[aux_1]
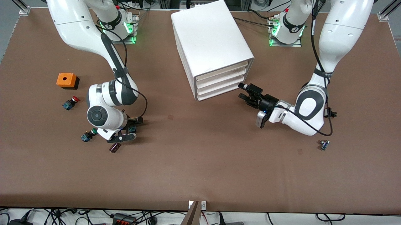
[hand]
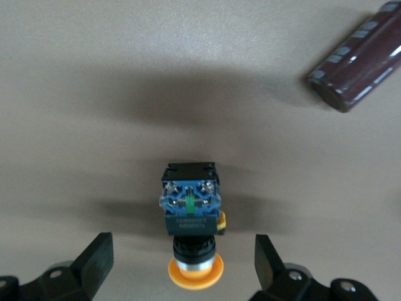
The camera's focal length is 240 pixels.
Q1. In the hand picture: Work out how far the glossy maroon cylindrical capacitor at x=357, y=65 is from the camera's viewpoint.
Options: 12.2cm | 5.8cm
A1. 12.2cm

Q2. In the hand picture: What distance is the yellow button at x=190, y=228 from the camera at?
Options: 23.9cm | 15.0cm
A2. 15.0cm

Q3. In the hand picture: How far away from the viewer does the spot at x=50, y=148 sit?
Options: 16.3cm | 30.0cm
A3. 16.3cm

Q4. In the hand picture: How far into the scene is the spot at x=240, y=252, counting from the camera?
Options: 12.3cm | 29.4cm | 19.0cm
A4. 19.0cm

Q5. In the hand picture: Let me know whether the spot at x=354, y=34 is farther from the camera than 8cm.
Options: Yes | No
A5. Yes

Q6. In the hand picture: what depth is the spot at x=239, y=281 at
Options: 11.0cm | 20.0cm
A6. 20.0cm

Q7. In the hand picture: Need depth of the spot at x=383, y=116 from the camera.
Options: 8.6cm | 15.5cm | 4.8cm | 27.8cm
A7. 15.5cm

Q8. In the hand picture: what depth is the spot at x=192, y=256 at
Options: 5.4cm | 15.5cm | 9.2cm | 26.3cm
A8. 15.5cm

